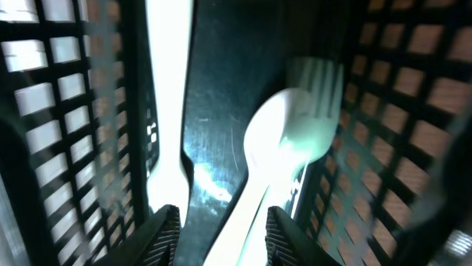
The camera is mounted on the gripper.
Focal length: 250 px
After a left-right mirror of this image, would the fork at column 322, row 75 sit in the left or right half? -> left
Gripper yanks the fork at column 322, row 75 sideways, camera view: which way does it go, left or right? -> left
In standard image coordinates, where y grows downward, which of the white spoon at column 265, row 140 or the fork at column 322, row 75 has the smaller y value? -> the fork
